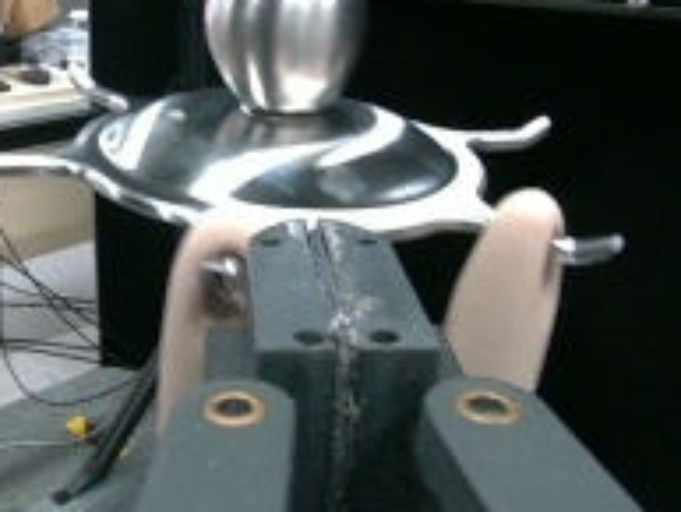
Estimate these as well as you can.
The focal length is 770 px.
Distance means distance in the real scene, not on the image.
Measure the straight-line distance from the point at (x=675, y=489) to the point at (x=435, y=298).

0.45 meters

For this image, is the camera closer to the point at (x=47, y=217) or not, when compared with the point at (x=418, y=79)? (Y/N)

N

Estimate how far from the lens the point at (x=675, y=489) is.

1.22 meters

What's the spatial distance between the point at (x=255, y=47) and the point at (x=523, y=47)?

1.07 meters

